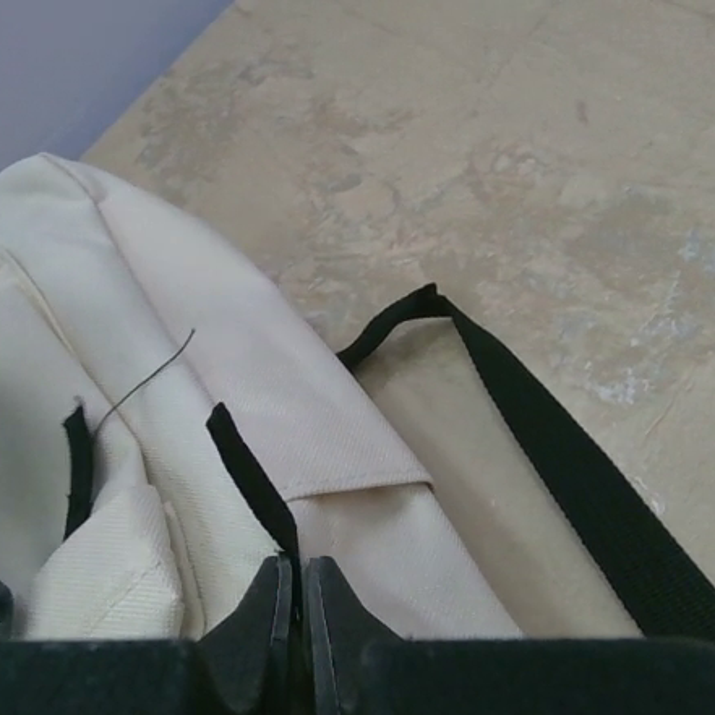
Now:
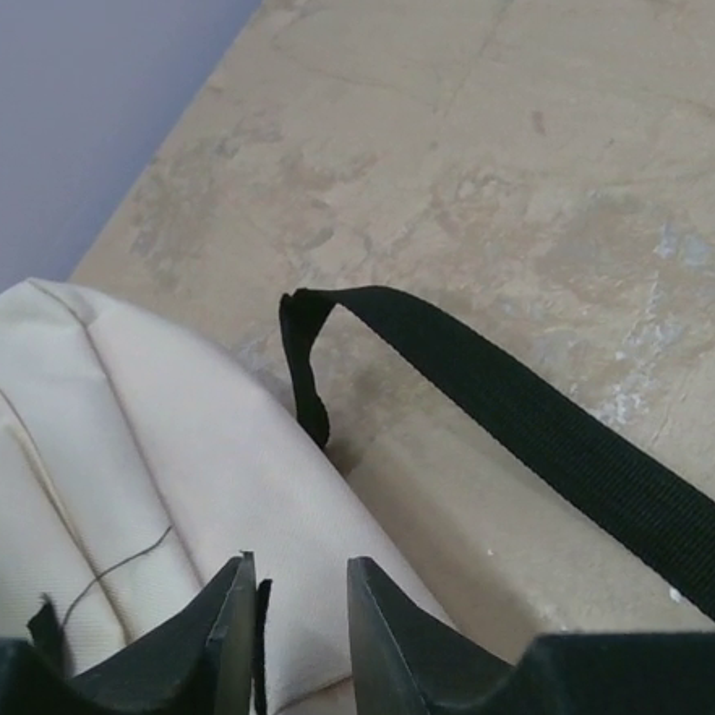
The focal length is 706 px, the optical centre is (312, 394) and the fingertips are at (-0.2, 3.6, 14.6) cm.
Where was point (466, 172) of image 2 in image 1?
[504, 146]
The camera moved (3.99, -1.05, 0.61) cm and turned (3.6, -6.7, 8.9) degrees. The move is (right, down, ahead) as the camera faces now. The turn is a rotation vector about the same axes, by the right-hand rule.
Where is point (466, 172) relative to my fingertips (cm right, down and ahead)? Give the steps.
Same point in image 1: (504, 146)
Lens distortion: small
With the camera's turn undone = (504, 146) rotated by (-3.6, 6.7, -8.9) degrees = (552, 153)
Parallax in x = 552 - 466 = 86 px
Pixels from centre = 552 - 312 = 240 px
Depth = (focal length × move right - pixels from centre × move ahead) / parallax = (706 × 3.99 - 240 × 0.61) / 86 = (2816.94 - 146.4) / 86 = 2670.54 / 86 = 31.1 cm
Right of the camera = (x - centre x) × depth / focal length = (466 - 312) × 31.1 / 706 = 6.8 cm
Down from the camera = (y - centre y) × depth / focal length = (172 - 394) × 31.1 / 706 = -9.8 cm
From the fingertips = (right, down, depth) - fingertips = (6.8, -9.8, 31.1) - (-0.2, 3.6, 14.6) = (7.0, -13.4, 16.5) cm
Between the fingers? no
